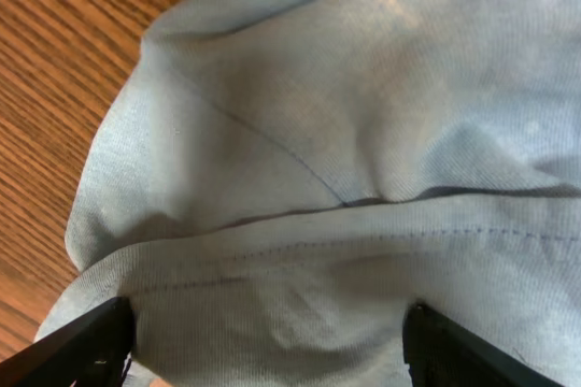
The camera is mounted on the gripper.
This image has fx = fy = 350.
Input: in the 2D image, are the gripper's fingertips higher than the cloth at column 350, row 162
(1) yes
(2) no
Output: 2
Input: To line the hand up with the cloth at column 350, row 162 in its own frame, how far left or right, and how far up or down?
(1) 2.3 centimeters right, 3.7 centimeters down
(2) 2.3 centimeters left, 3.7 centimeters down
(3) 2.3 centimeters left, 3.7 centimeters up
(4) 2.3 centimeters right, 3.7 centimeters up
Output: 4
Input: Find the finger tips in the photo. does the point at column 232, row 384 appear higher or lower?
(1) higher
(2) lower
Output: 2
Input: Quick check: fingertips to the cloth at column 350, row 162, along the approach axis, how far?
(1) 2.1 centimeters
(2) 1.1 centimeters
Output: 1
